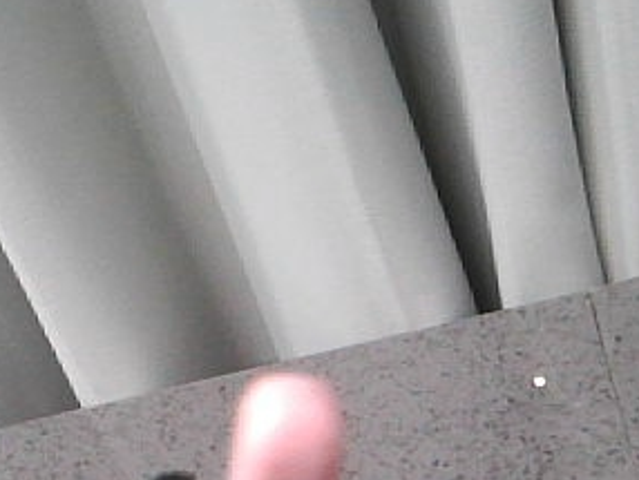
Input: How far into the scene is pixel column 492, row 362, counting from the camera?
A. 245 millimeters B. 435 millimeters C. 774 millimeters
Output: B.
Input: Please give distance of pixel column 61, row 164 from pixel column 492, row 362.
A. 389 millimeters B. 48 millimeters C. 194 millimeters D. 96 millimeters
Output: C.
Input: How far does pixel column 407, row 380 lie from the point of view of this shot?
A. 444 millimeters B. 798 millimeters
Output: A.
